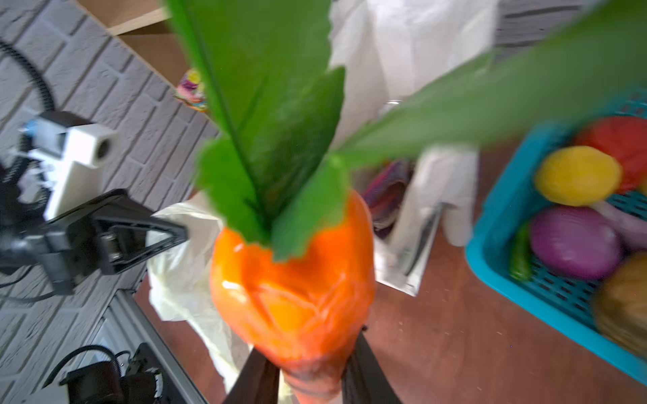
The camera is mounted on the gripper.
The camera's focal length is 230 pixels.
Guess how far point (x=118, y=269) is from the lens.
around 23.4cm
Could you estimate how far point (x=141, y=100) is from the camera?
around 58.8cm
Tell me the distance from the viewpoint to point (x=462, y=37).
around 17.9cm
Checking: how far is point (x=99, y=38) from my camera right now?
around 50.2cm
